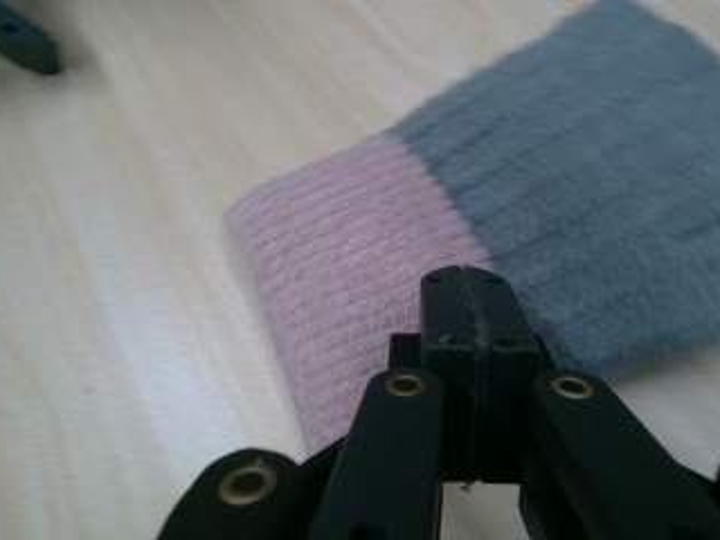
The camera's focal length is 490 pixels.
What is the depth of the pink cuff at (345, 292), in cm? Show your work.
Physical span ≈ 5.6 cm
Edge pixels: (270, 326), (471, 236)
Span in pixels = √((471 − 270)² + (326 − 236)²) = 220 px
Depth = focal length × physical span / span in pixels = 490 × 5.6 / 220 = 12.5 cm
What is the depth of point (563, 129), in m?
0.137
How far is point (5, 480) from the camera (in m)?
0.120
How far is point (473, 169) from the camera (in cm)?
13.2
